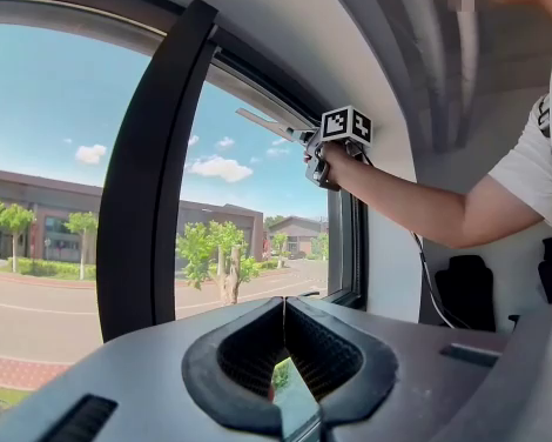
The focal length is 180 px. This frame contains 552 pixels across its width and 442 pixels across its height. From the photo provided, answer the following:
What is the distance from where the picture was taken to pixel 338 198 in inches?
34.97

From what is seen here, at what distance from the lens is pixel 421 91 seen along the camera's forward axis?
27.09 inches

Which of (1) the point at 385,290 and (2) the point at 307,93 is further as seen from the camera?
(1) the point at 385,290

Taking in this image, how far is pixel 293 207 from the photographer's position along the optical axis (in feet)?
2.193

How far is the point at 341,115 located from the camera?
0.924 feet

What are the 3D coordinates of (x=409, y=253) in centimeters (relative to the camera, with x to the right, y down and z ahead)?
(60.1, 15.5, 68.4)

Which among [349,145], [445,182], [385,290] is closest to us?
[349,145]

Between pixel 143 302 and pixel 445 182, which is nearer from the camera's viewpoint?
pixel 143 302

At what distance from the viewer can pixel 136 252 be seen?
0.225 m

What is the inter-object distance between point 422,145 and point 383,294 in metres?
1.419

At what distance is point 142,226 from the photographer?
236mm

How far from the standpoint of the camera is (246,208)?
51.6 cm

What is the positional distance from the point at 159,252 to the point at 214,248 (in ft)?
0.630

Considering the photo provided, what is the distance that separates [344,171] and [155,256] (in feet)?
1.209

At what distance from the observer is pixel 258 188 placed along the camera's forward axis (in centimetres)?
54.8

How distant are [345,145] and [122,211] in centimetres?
41.0

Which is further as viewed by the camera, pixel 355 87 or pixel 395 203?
pixel 355 87

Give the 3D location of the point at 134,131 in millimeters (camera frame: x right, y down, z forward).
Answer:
(-225, -138, 219)

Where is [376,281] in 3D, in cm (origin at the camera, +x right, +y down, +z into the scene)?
(49.1, 30.5, 78.3)

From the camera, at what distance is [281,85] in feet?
1.563

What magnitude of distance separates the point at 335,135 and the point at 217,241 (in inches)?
14.52

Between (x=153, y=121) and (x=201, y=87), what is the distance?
0.146 meters

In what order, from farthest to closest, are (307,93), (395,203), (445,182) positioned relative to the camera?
1. (445,182)
2. (307,93)
3. (395,203)
